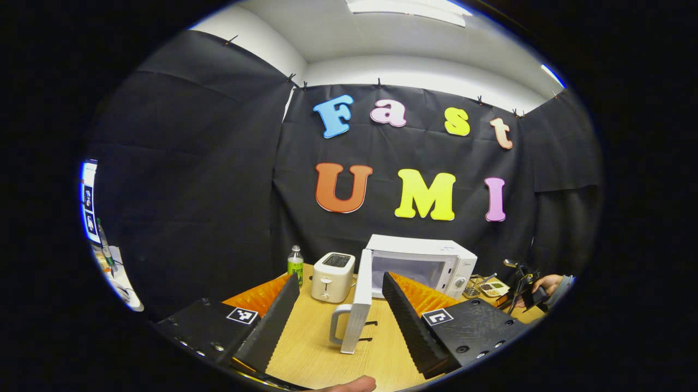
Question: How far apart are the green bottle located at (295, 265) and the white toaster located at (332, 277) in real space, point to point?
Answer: Roughly 15 centimeters.

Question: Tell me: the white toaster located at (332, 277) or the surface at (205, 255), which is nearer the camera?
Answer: The white toaster located at (332, 277).

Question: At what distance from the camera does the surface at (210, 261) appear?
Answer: Roughly 61 centimeters.

